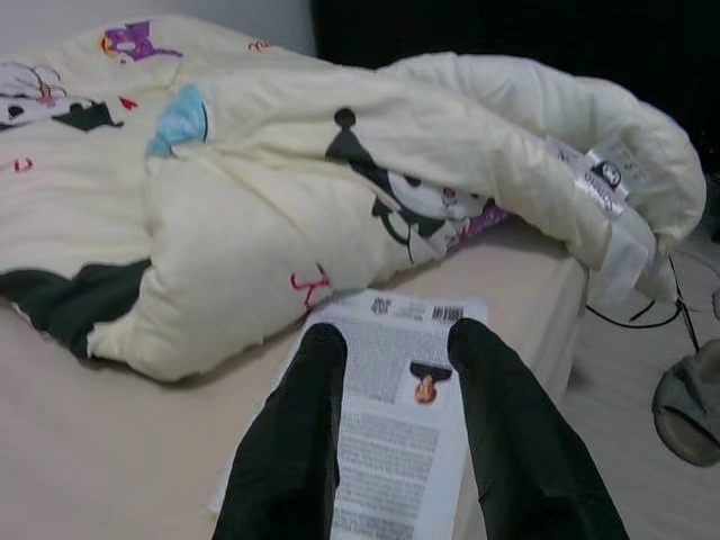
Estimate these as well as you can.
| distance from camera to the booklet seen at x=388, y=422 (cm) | 30.4 |
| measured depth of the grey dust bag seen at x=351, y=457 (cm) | Not found |
